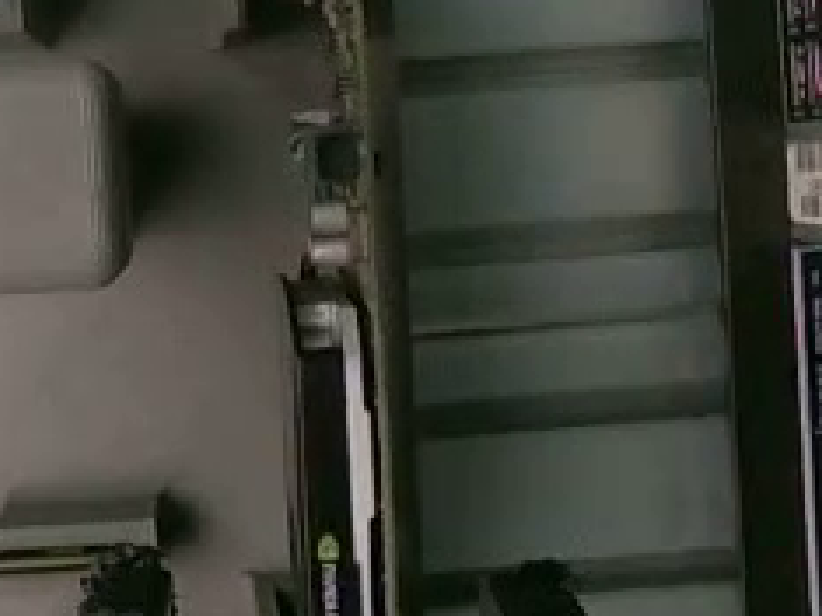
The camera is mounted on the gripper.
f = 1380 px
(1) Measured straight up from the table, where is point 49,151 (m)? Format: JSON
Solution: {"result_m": 0.144}
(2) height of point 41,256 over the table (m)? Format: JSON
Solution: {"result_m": 0.144}
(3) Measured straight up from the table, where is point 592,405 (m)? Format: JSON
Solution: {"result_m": 0.000}
